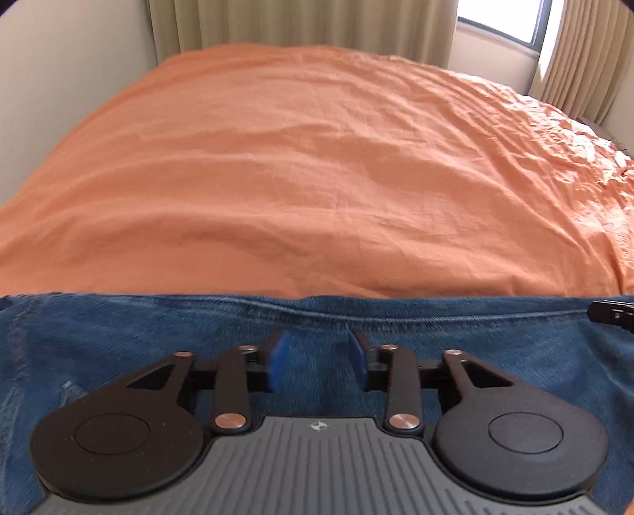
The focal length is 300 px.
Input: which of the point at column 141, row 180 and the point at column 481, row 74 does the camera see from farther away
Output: point at column 481, row 74
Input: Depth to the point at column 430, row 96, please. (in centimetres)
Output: 44.7
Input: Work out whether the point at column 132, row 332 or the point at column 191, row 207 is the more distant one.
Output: point at column 191, row 207
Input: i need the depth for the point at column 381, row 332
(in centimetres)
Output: 18.2
